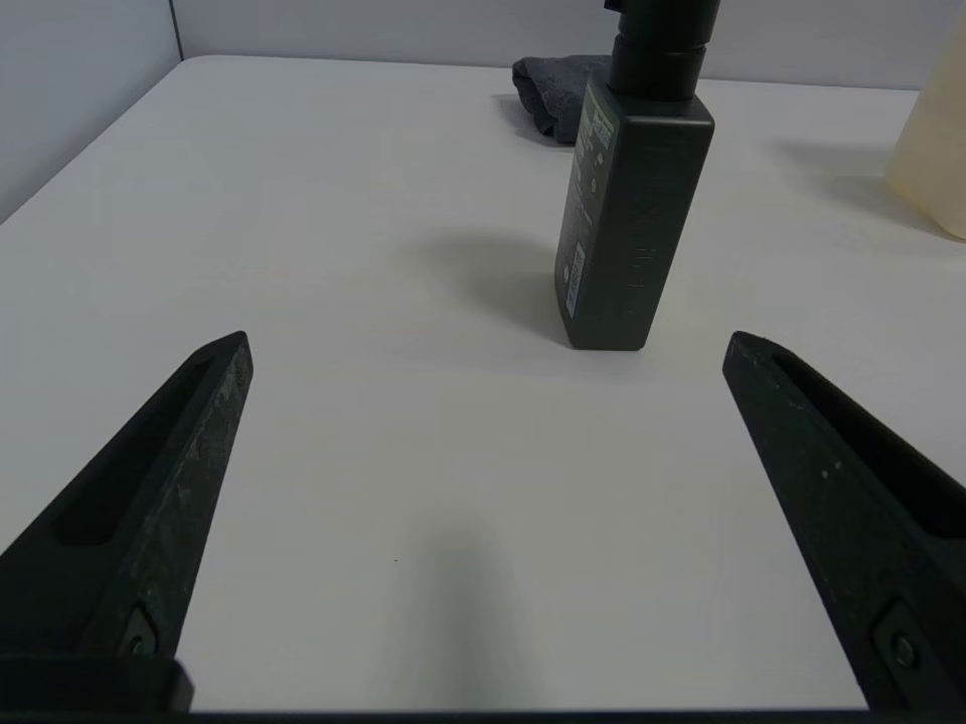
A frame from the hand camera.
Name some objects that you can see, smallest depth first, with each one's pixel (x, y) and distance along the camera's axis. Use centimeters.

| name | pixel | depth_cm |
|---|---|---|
| black rectangular bottle | [644, 138] | 22.0 |
| dark gray cloth | [551, 91] | 43.9 |

